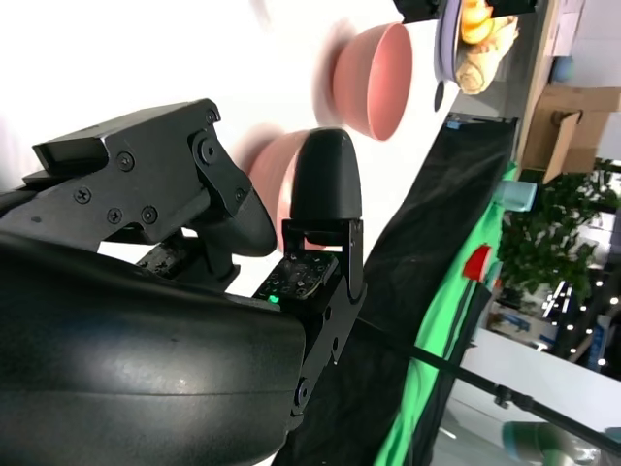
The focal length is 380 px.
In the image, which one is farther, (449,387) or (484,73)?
(449,387)

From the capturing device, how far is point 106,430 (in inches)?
2.15

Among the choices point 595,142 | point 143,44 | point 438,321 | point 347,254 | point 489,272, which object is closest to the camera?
point 347,254

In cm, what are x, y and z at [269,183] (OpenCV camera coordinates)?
(-3.5, -4.2, 30.9)

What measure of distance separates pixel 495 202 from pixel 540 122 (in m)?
1.022

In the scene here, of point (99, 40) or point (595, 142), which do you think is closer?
point (99, 40)

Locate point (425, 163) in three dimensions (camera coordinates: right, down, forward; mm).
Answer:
(301, -193, 1024)

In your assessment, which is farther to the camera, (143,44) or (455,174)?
(455,174)

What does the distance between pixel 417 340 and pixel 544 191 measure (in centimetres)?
302.9

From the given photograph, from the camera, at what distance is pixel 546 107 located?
1.726 meters

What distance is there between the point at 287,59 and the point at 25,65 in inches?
8.25

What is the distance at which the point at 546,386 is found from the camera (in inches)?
61.62

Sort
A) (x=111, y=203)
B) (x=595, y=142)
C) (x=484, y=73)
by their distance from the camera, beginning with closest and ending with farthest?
(x=111, y=203) < (x=484, y=73) < (x=595, y=142)

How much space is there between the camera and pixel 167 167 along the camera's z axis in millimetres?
82

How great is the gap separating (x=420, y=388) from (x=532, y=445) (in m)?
0.613

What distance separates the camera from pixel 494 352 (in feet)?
5.487

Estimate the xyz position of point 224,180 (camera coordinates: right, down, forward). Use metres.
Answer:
(-0.022, -0.014, 0.096)

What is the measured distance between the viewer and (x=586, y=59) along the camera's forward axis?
5.797 feet

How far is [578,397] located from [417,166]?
1.418 meters

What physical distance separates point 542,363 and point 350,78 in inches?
66.72

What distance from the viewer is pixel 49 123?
0.190 m

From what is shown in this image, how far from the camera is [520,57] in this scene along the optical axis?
5.208 feet

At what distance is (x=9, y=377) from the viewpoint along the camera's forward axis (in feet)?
0.155
